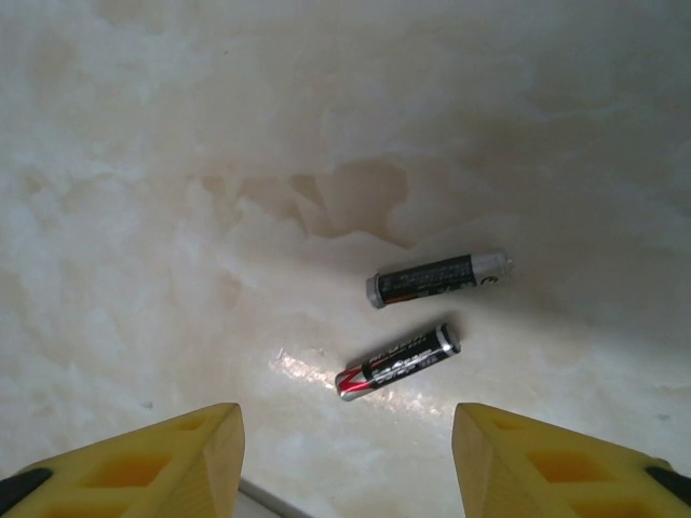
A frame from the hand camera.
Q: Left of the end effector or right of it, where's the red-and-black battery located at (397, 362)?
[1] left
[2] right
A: 2
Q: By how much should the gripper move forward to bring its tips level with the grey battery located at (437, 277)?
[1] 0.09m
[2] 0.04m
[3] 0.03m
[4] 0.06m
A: 2
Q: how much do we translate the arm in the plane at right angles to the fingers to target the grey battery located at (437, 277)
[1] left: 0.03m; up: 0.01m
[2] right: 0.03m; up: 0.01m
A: 2
